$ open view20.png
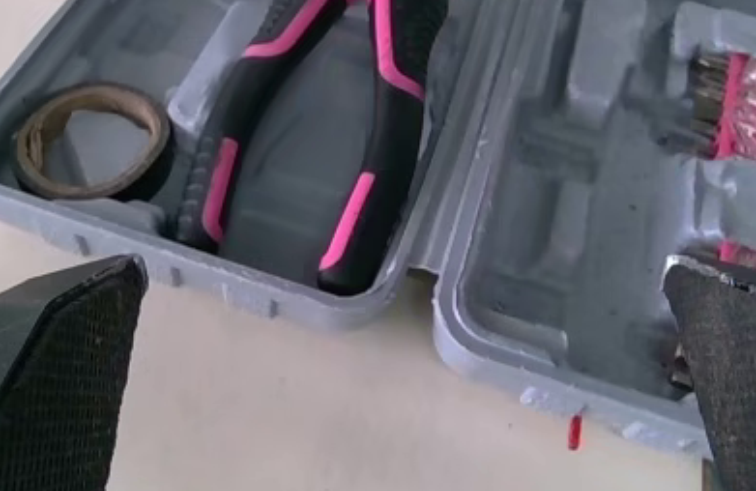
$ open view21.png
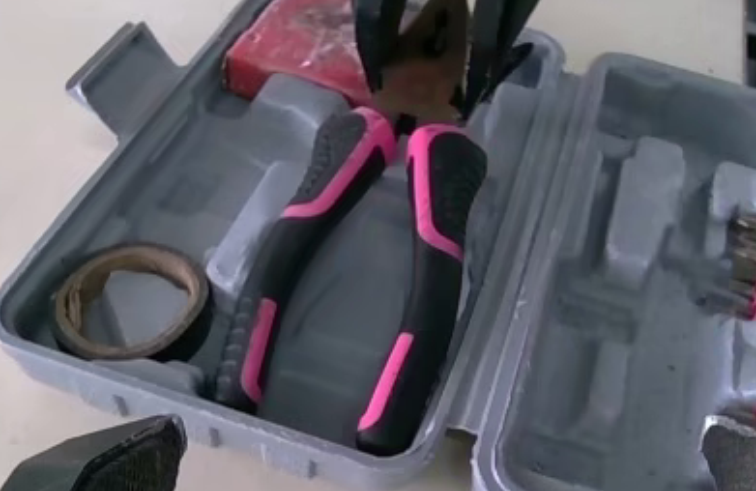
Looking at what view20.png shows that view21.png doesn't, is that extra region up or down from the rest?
down

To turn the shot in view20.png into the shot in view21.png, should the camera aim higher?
yes

